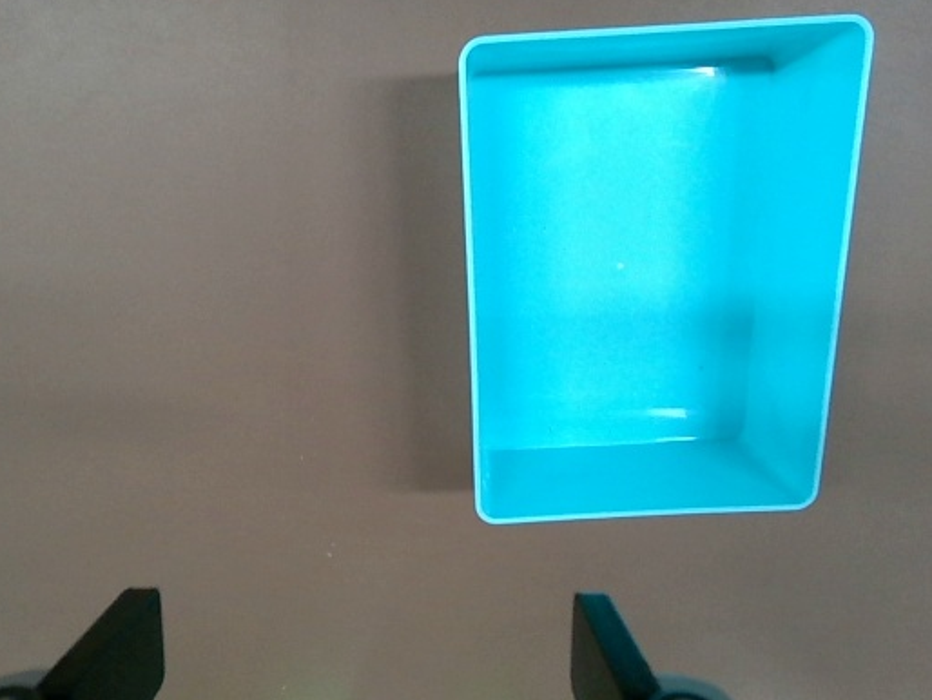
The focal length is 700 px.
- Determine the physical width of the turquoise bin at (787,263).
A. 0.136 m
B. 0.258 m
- B
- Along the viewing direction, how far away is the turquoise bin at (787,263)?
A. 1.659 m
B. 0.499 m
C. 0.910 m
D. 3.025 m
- B
